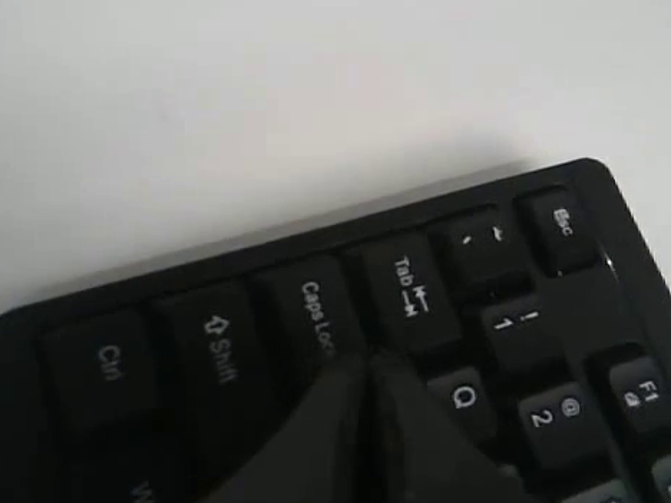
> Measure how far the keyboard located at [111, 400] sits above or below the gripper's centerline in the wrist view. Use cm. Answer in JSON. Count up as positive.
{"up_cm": 0.5}
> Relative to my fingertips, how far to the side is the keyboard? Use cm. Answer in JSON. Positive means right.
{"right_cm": -4.4}
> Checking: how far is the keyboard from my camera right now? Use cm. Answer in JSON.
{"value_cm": 12.2}
